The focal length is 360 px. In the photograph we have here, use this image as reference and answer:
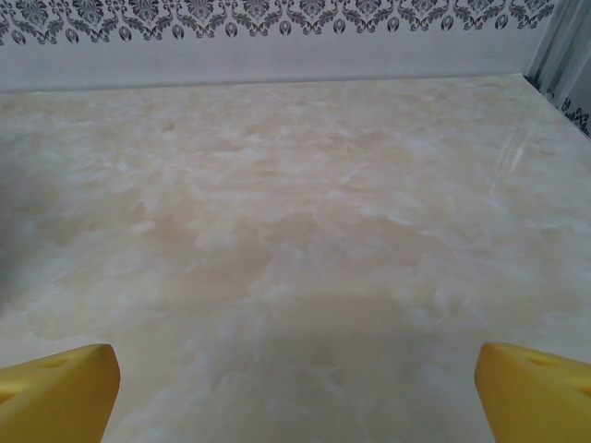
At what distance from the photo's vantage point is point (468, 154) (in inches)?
11.70

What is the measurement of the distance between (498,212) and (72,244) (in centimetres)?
29.0

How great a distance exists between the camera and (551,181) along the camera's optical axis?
0.27 metres

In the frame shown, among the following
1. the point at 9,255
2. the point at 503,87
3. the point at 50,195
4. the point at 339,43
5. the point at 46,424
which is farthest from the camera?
the point at 339,43

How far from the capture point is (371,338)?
0.19 metres

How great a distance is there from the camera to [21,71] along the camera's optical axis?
426 mm

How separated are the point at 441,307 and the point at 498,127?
210 mm

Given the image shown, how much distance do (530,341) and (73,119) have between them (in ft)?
1.36

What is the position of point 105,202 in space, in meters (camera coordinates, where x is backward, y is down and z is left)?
(-0.268, -0.017, 0.141)

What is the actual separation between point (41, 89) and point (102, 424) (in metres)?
0.48

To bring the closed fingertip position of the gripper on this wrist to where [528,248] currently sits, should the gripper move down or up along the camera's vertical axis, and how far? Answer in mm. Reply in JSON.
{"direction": "up", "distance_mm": 21}

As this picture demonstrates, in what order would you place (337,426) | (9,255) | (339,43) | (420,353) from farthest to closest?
(339,43) → (9,255) → (420,353) → (337,426)

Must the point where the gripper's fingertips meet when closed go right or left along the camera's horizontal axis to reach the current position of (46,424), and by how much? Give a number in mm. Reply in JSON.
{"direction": "left", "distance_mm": 47}

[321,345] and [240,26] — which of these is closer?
[321,345]

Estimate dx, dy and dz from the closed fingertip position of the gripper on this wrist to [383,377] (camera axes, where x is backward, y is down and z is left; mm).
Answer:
(-81, 38, -42)

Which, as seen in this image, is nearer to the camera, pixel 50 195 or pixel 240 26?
pixel 50 195

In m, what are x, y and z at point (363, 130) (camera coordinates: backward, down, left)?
(-0.327, -0.085, -0.061)

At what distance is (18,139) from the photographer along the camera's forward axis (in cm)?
33.2

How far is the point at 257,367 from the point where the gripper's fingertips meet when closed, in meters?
0.10

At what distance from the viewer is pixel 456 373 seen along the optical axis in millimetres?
174

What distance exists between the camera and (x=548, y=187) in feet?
0.87

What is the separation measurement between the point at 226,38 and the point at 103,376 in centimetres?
40.5

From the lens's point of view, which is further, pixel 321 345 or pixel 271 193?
pixel 271 193

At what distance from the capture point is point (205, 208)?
26.1 centimetres

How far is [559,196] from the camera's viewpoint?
0.26 meters

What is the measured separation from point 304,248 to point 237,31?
29.5 centimetres

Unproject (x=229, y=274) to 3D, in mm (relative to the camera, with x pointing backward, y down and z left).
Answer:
(-219, 30, 40)
